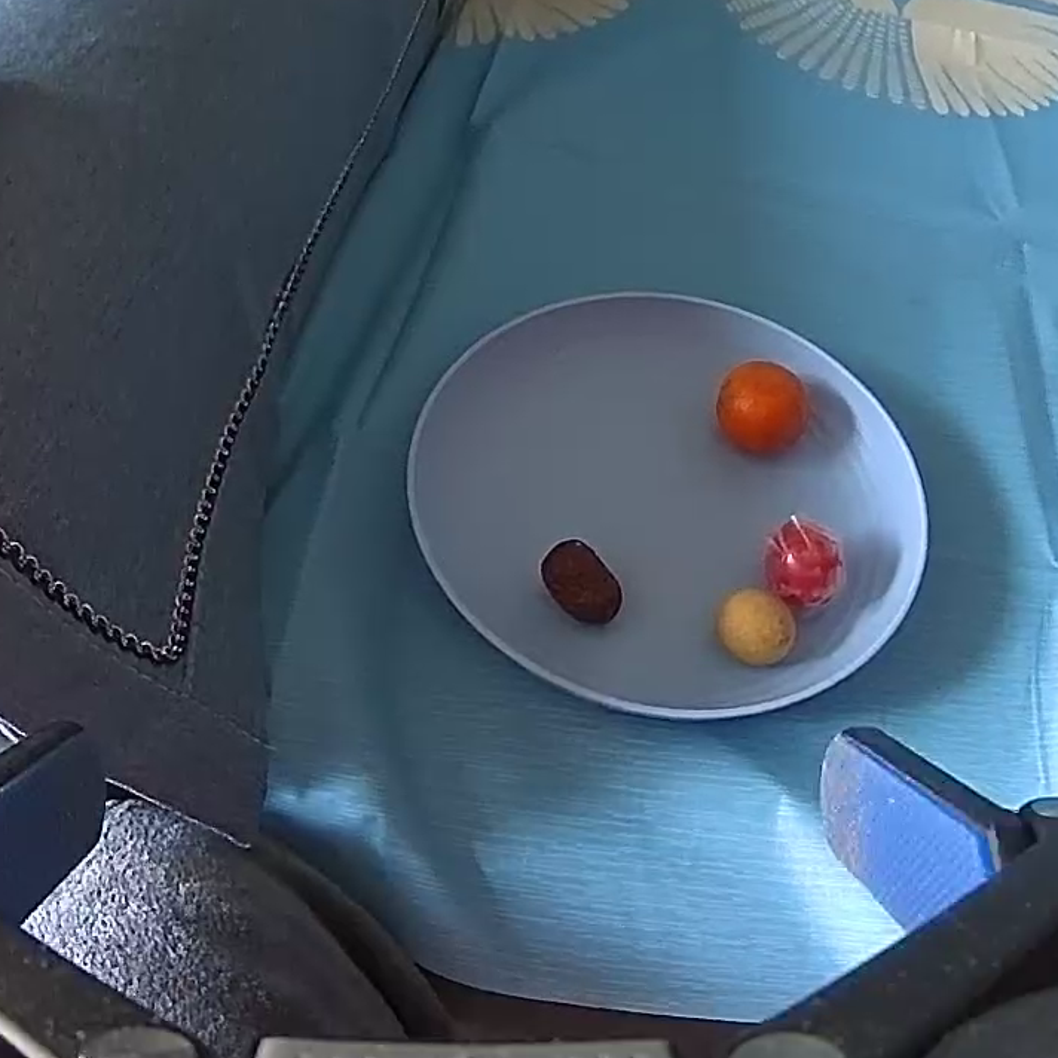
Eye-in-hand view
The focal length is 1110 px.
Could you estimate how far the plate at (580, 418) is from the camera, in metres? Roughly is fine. 0.44
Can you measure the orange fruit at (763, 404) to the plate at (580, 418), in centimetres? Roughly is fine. 7
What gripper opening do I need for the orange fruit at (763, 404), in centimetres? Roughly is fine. 4
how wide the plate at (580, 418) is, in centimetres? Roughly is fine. 19
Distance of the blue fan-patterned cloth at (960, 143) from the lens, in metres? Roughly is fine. 0.57
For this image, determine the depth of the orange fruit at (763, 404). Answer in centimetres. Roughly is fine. 42
